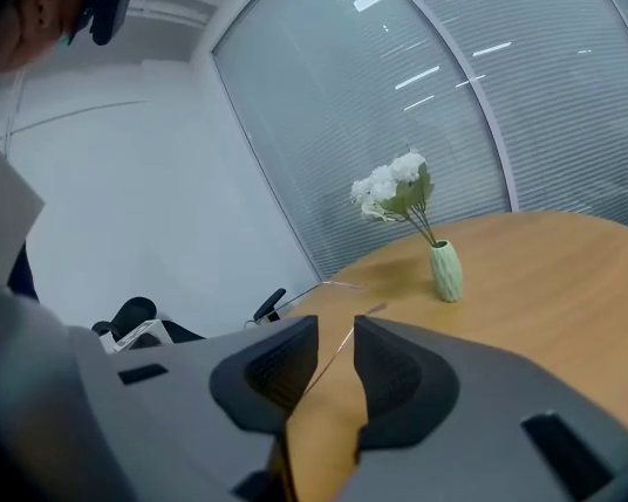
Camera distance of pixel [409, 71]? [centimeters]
approx. 39.2 centimeters
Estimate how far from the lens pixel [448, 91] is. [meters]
approx. 0.365 meters
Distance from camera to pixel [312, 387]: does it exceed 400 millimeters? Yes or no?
no
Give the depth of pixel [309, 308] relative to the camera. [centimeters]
approx. 55.0 centimeters
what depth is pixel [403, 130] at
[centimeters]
approx. 52.6 centimeters
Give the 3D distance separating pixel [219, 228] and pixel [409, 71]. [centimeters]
approx. 119.9 centimeters
